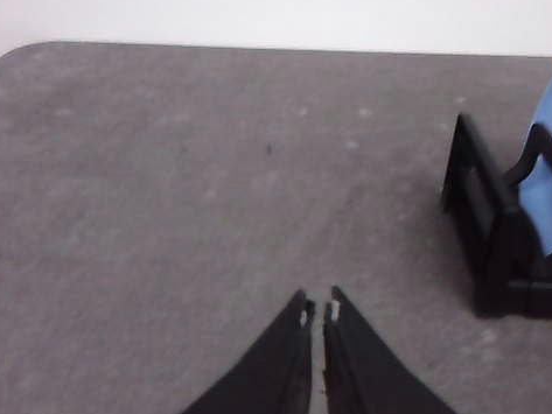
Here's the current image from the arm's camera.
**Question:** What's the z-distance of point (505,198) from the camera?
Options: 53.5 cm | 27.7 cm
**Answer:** 27.7 cm

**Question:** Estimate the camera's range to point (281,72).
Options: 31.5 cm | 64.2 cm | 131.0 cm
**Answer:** 64.2 cm

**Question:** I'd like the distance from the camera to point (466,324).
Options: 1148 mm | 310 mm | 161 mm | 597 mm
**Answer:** 310 mm

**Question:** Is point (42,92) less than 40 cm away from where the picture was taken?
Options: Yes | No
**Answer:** No

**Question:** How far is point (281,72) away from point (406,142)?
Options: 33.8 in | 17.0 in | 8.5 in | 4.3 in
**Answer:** 8.5 in

